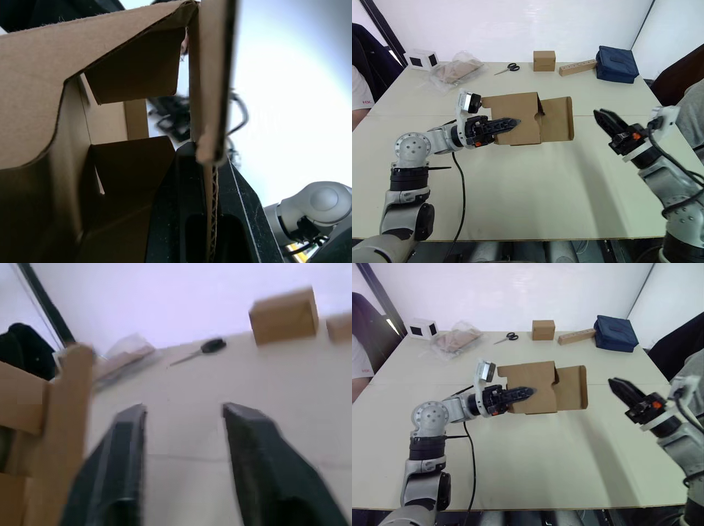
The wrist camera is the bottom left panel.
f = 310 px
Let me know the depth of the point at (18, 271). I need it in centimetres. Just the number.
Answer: 98.1
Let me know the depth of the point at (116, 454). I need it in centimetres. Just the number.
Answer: 6.9
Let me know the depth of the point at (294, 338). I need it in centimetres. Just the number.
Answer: 50.5
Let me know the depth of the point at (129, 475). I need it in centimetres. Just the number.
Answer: 6.4
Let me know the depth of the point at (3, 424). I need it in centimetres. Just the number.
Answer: 17.0
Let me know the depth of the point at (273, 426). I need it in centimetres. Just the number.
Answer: 7.8
